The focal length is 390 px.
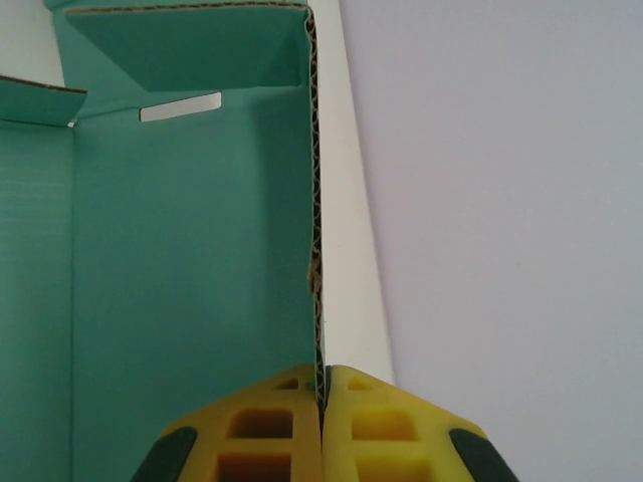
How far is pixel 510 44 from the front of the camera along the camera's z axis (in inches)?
16.84

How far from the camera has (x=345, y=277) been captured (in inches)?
17.51

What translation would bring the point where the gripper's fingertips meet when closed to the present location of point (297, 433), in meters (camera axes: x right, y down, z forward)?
(-0.005, -0.004, -0.030)

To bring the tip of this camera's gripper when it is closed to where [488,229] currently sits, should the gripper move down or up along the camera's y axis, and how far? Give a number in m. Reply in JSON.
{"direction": "up", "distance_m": 0.049}

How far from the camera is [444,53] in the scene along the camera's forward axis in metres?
0.462

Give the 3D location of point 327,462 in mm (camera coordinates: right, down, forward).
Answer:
(0, 32, 56)

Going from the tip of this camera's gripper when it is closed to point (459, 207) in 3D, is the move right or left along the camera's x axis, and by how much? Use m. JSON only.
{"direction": "right", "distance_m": 0.164}

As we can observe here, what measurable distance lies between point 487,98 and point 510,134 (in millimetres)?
49

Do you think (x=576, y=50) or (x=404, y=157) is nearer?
(x=576, y=50)

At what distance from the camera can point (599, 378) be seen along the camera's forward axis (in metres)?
0.423

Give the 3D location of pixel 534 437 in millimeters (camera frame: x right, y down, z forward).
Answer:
(256, 239, 471)

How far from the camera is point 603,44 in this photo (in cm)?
38.6

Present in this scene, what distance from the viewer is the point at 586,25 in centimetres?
39.1

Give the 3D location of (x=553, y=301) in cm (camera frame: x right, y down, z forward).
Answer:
(25.8, 6.9, 43.7)

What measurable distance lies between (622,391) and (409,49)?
45.5cm

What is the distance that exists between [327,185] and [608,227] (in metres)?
0.295

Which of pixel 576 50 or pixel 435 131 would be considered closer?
pixel 576 50

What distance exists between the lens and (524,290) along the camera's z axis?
1.480ft

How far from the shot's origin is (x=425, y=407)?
0.233 ft

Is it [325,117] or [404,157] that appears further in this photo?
[404,157]

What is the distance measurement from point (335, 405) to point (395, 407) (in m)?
0.011

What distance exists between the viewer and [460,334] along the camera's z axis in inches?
19.60

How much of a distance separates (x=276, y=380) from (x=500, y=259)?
17.18 inches

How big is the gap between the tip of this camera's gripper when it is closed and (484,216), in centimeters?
42.0

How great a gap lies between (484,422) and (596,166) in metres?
0.334
